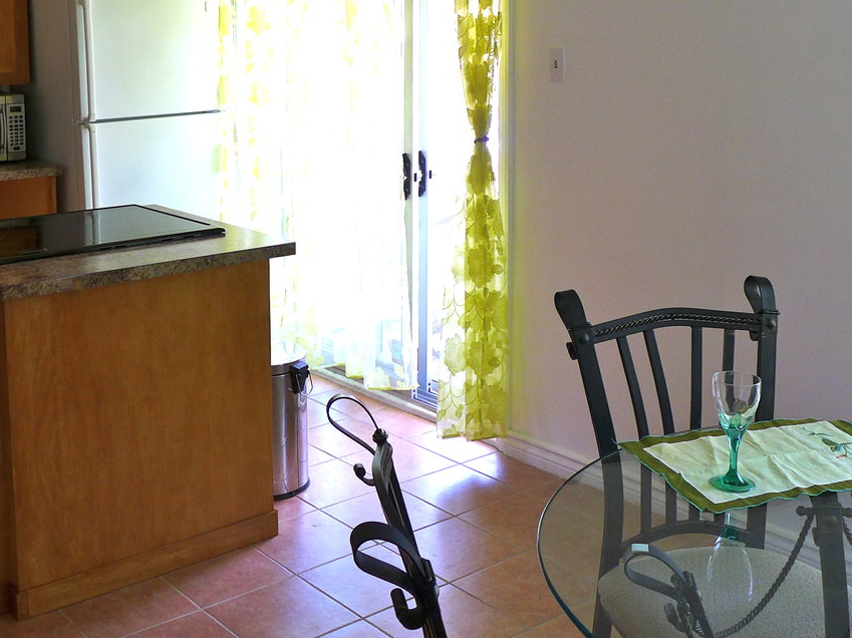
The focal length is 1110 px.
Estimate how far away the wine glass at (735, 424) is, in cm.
193.8
